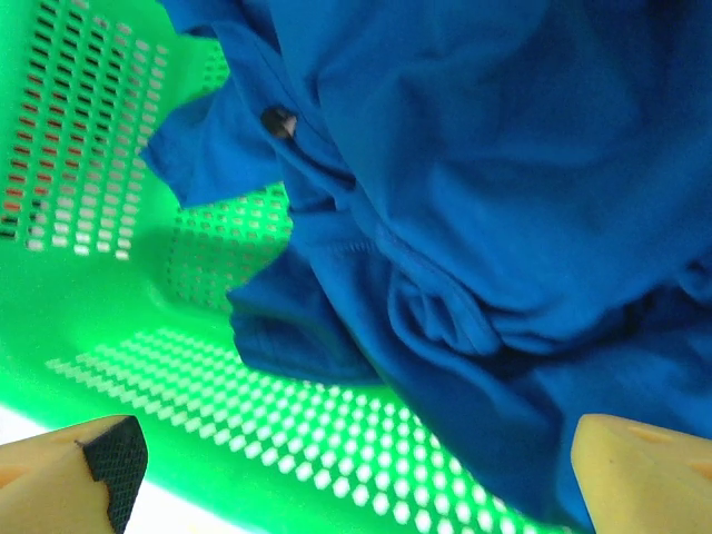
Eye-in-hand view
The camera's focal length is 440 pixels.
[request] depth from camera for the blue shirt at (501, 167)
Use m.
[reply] 0.168 m.
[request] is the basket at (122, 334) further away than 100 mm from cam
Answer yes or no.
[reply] Yes.
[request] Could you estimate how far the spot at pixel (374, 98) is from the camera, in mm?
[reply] I'd estimate 174 mm.
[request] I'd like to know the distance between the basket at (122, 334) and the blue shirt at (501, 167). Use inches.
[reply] Around 8.6 in, point to point.
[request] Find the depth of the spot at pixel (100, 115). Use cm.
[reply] Maybe 25.5 cm.
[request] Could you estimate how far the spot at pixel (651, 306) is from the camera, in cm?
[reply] 16.9 cm from the camera.
